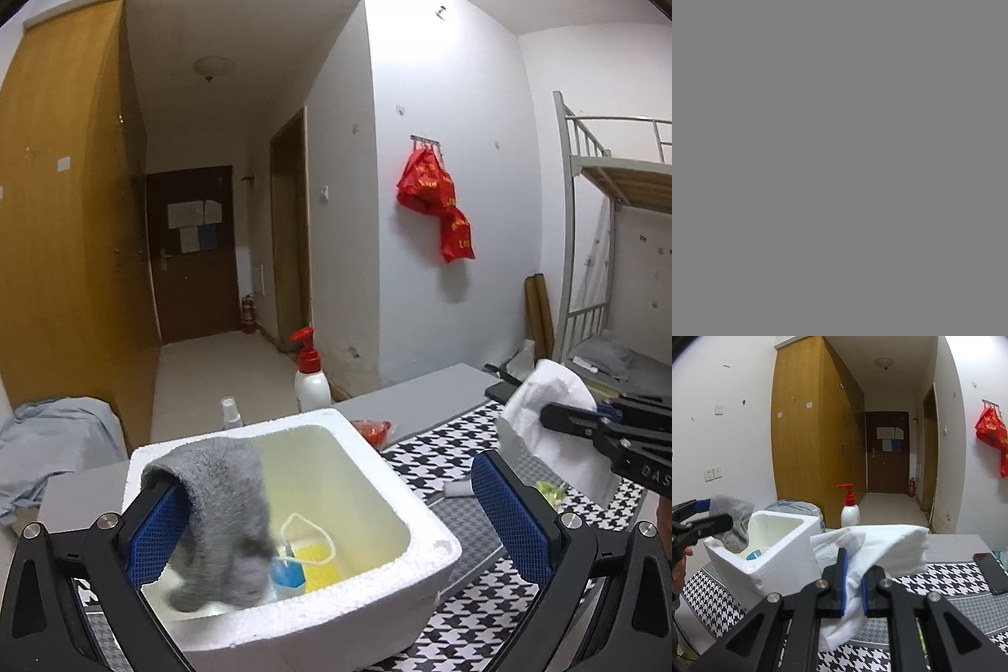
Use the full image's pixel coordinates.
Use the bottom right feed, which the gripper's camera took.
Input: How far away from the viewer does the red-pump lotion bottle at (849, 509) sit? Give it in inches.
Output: 14.9 in
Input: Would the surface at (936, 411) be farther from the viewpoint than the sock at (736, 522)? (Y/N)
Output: Y
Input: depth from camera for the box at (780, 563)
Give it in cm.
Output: 19.1 cm
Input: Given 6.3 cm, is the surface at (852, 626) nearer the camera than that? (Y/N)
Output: N
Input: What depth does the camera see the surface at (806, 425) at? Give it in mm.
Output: 1357 mm
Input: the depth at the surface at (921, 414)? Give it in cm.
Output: 231.6 cm
